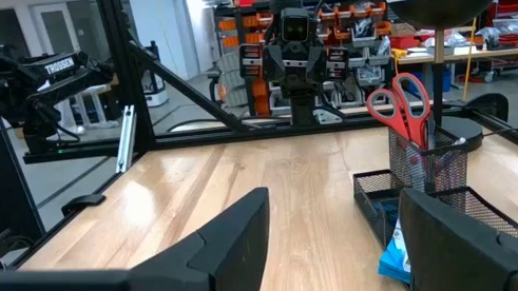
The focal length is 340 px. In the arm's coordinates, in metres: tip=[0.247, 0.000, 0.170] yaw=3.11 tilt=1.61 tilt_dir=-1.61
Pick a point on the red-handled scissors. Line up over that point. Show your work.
Red-handled scissors: at (409, 124)
Going straight down, the gripper lands: below the image
Gap right in the image ≈ 0.120 m
Gap up in the image ≈ 0.314 m
Image right, in the arm's axes = (cos(yaw), sin(yaw)) = (cos(3.11), sin(3.11)) = (-1.000, 0.032)
Image up, in the arm's axes = (-sin(yaw), cos(yaw)) = (-0.032, -1.000)
Move = gap right * image right + gap up * image up = 0.120 * (-1.000, 0.032) + 0.314 * (-0.032, -1.000) = (-0.130, -0.310) m
Target = tip + move = (0.247, 0.000) + (-0.130, -0.310) = (0.117, -0.310) m
Length of the move = sqrt((-0.130)^2 + (-0.310)^2) = 0.336 m
Lined up before the move (within 0.02 m)? 0.336 >= 0.02, so no
